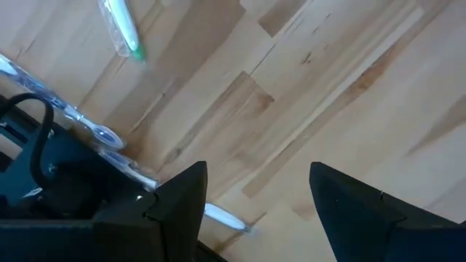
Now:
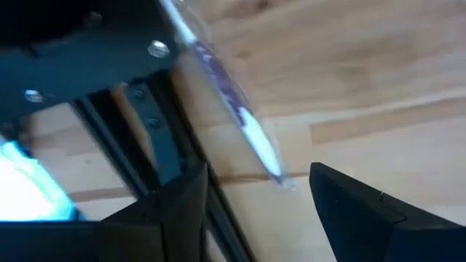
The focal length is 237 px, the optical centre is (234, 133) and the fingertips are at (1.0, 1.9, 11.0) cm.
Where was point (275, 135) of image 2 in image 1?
[227, 206]
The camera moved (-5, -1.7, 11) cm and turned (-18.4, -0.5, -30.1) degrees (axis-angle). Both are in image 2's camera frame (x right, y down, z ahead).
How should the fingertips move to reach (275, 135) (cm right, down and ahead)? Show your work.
In image 1: (227, 206)
Lens distortion: small
Corrected for the turn = (227, 206) rotated by (18.4, 0.5, 30.1) degrees = (214, 119)
Parallax in x = 214 - 275 = -61 px
Pixels from centre = 214 - 234 = -20 px
Depth = (focal length * move right - pixels from centre * move ahead) / parallax = (237 * (-5) - (-20) * 11) / (-61) = (-1185 - (-220)) / (-61) = -965 / (-61) = 15.8 cm
Right of the camera = (x - centre x) * depth / focal length = (275 - 234) * 15.8 / 237 = 2.7 cm
Down from the camera = (y - centre y) * depth / focal length = (135 - 133) * 15.8 / 237 = 0.1 cm
From the fingertips = (right, down, depth) - fingertips = (2.7, 0.1, 15.8) - (1.0, 1.9, 11.0) = (1.7, -1.8, 4.8) cm
Between the fingers? no
